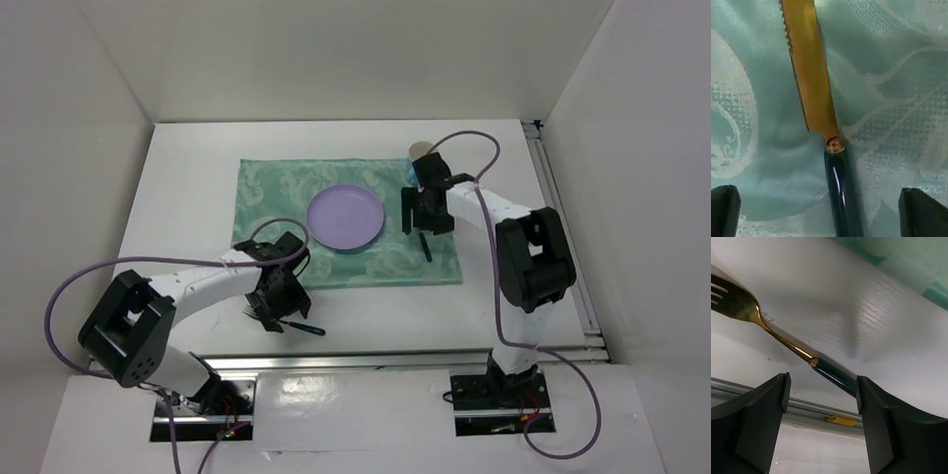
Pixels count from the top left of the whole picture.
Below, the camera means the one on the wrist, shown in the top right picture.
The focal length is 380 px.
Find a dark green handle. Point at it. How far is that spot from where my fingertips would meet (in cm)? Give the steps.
Where the fingertips would meet: at (817, 196), depth ≈ 14.9 cm
Dark green handle: at (846, 218), depth ≈ 17.1 cm
Ahead = object depth - fingertip depth = 17.1 - 14.9 = 2.2 cm
Right of the fingertips ≈ 1.2 cm
Down from the fingertips ≈ 1.3 cm
Distance = √(ahead² + right² + down²) = √(2.2² + 1.2² + 1.3²) = 2.8 cm
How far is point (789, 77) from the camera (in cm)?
15.0
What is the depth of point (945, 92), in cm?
14.9
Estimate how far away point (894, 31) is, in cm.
14.0
